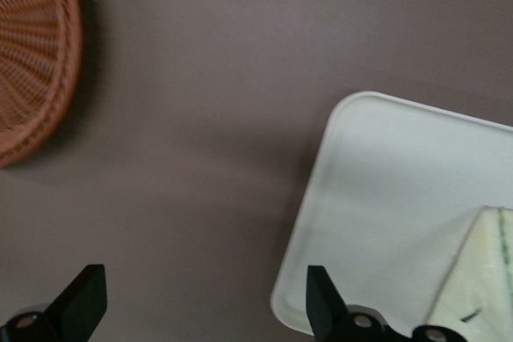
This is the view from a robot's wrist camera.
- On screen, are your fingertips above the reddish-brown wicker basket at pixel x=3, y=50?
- No.
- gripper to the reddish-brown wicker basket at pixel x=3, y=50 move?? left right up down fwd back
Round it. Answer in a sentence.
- It needs 23cm to the left, 13cm up and 22cm forward.
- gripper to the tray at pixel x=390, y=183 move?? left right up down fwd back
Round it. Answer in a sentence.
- It needs 16cm to the right, 0cm up and 17cm forward.
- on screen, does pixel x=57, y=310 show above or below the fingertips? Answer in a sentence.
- Pixel x=57, y=310 appears below the fingertips in the frame.
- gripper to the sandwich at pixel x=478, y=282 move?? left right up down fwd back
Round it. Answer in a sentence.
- It needs 26cm to the right, 10cm down and 16cm forward.
